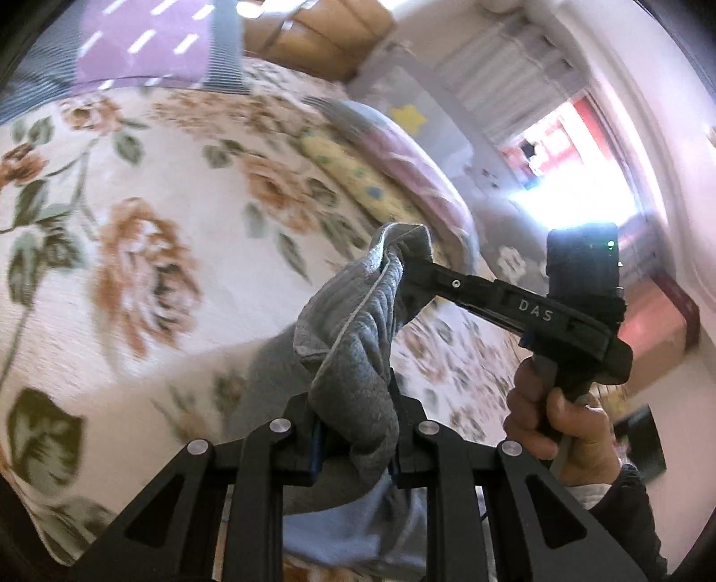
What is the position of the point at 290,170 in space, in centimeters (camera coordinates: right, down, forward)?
(-12.2, -25.1, 47.2)

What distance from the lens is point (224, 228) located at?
0.994ft

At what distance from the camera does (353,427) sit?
0.256 ft

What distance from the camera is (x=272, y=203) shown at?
0.395 metres

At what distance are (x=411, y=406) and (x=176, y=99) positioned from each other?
0.591 meters

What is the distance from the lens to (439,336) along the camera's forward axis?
0.578 m

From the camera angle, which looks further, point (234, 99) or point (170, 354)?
point (234, 99)

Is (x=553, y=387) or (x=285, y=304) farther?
(x=285, y=304)

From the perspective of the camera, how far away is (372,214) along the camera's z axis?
58.4cm

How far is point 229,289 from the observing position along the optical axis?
0.892ft

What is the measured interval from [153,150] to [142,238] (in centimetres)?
16.2

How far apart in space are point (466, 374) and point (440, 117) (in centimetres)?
142.6

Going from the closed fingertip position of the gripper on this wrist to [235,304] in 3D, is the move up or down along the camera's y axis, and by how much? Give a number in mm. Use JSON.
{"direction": "up", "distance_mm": 33}

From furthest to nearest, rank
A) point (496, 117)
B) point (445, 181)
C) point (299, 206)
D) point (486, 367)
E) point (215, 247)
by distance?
point (496, 117)
point (486, 367)
point (445, 181)
point (299, 206)
point (215, 247)

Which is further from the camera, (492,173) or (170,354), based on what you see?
(492,173)

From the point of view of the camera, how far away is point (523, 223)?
1.423m

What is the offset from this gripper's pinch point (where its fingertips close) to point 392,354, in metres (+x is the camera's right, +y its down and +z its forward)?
(0.060, 0.046, 0.301)

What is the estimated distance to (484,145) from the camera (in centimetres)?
127.6

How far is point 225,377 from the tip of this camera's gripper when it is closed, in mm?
150

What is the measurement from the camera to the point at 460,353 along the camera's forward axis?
62.3 cm

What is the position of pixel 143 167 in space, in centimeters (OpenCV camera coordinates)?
(-26.3, -16.9, 23.6)

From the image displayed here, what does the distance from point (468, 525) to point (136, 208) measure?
34.4 centimetres

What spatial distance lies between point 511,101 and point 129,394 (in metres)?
2.516

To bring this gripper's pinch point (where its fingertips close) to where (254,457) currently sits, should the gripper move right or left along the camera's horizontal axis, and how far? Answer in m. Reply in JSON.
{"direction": "left", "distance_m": 0.026}

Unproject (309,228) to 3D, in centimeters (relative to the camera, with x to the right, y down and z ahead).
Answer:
(-7.3, -12.1, 43.2)

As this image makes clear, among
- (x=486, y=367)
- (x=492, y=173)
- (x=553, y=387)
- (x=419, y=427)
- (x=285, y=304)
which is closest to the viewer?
(x=419, y=427)

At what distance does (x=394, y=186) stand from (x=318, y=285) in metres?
0.332
